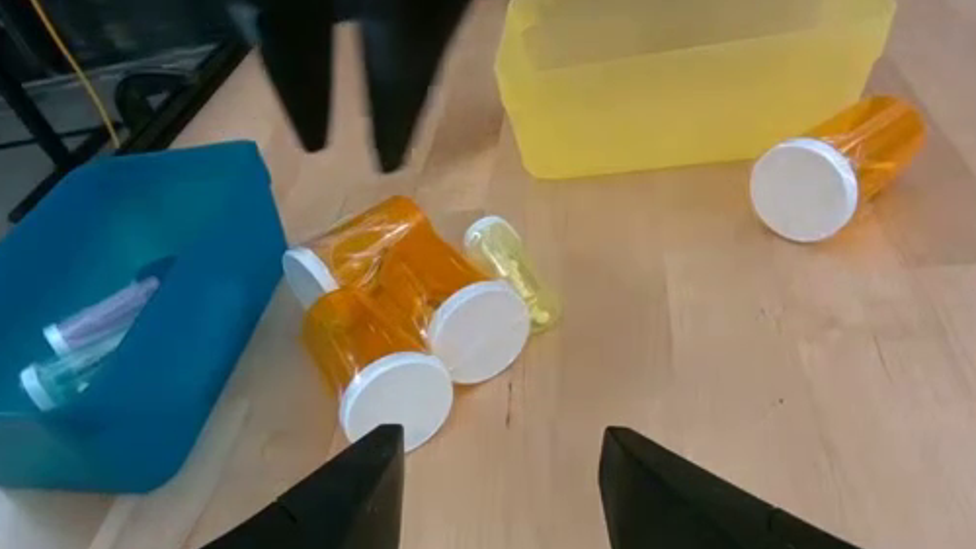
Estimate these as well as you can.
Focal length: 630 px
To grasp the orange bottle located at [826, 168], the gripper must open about 0.04 meters.
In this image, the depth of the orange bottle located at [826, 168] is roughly 0.26 meters.
